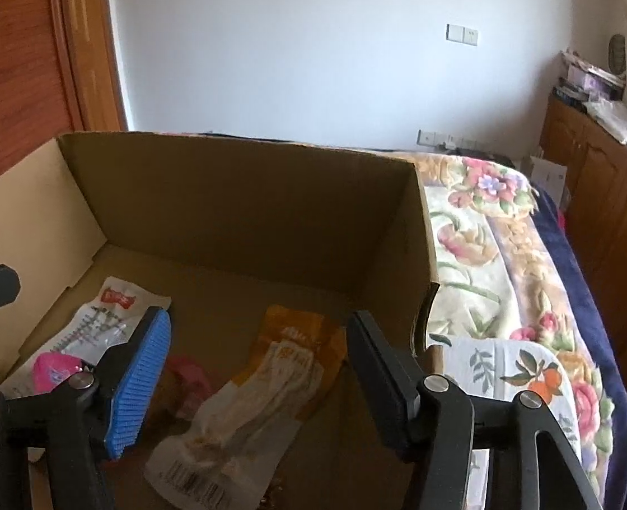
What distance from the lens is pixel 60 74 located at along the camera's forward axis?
0.715 m

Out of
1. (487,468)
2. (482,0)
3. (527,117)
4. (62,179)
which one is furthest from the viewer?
(527,117)

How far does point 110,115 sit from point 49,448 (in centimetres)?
213.7

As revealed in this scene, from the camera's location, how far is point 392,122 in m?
1.741

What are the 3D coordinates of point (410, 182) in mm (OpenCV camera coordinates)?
(62, -44, 209)

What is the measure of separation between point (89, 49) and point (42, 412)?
2.016m

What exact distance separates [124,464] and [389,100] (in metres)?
1.846

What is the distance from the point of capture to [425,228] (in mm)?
158

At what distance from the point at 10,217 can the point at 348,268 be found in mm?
277

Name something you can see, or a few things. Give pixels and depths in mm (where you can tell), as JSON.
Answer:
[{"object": "orange-topped snack pouch", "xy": [262, 402], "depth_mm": 194}, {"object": "pink snack packet", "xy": [55, 371], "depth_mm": 150}, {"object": "cardboard box", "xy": [245, 189], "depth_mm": 240}, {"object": "clear white snack pouch", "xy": [99, 324]}, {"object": "floral bedspread", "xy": [508, 256], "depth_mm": 741}]

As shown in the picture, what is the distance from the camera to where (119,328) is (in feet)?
0.734

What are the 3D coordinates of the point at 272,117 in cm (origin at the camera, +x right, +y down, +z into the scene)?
(-21.7, -76.4, 181.0)

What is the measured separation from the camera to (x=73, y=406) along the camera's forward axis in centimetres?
5.9

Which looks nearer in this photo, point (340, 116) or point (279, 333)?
point (279, 333)

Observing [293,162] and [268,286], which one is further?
[268,286]

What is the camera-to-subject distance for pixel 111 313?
0.238 metres

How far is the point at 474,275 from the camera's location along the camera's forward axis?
2.295 ft

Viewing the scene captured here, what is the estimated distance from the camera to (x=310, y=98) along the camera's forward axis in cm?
171.6
